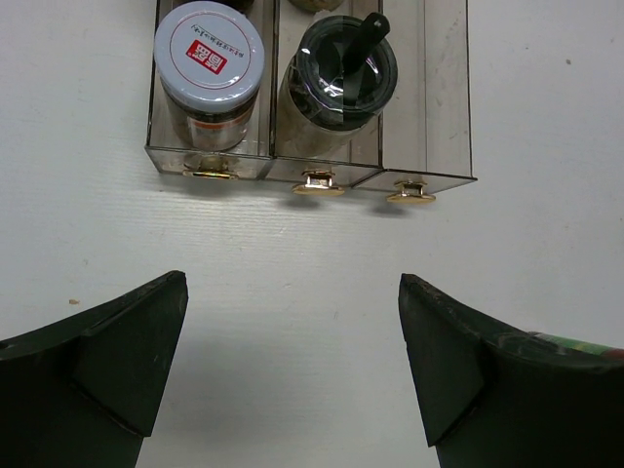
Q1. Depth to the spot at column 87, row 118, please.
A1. Around 28.5 centimetres.

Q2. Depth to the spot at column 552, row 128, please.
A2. Around 39.9 centimetres.

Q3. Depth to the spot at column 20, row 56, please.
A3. Around 27.7 centimetres.

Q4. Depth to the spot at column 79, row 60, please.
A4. Around 28.6 centimetres.

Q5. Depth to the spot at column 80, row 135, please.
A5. Around 28.3 centimetres.

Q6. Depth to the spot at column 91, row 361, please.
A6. Around 8.4 centimetres.

